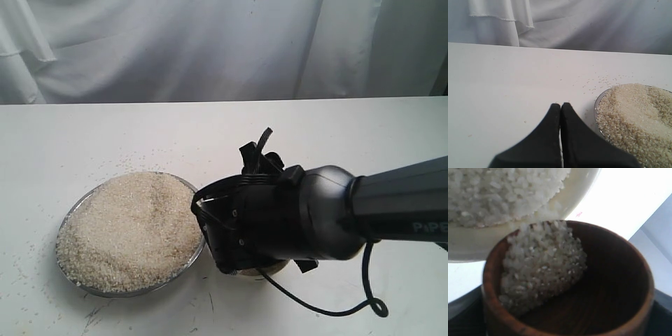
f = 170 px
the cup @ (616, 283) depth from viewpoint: 4.3 inches
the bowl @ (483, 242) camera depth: 4.6 inches
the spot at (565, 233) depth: 4.3 inches
